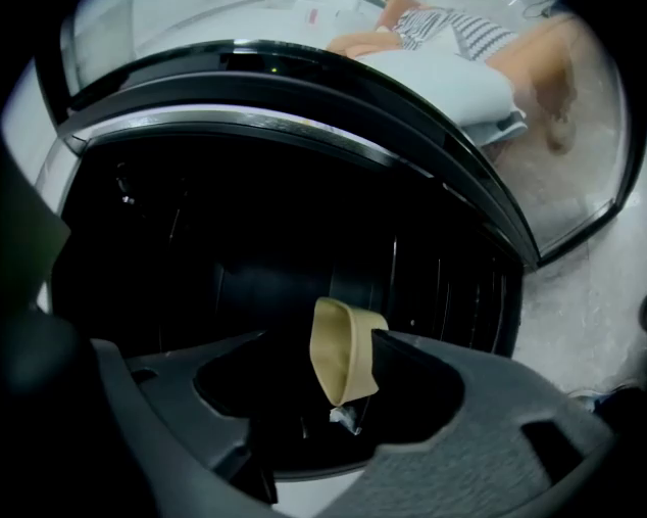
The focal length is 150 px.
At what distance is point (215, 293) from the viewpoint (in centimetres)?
34.4

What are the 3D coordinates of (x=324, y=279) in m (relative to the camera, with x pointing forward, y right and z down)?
(0.394, 0.001, 0.053)

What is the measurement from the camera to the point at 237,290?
35.5 centimetres

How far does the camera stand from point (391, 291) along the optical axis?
0.431 meters

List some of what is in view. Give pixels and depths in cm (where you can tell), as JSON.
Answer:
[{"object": "open mini fridge", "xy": [252, 234], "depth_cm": 36.6}, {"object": "tan container", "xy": [338, 346]}]

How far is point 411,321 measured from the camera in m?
0.444

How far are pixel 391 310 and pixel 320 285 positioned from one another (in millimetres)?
230

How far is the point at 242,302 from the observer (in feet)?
1.158

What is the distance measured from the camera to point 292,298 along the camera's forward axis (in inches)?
14.82

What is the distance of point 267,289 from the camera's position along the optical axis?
36.8 centimetres

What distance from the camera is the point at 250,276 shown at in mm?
363

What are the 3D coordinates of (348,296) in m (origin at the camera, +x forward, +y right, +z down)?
(0.404, 0.067, 0.101)
